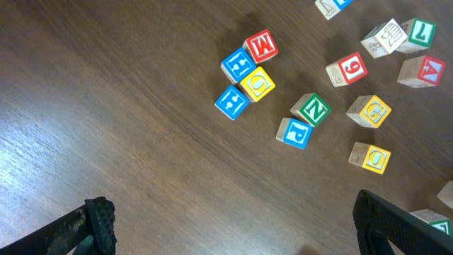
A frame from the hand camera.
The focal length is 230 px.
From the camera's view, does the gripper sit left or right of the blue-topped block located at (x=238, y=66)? Left
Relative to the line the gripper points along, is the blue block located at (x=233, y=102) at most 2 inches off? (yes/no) Yes
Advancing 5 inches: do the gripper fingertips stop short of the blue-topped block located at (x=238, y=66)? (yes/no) Yes
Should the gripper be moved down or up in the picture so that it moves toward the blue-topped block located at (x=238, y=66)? Up
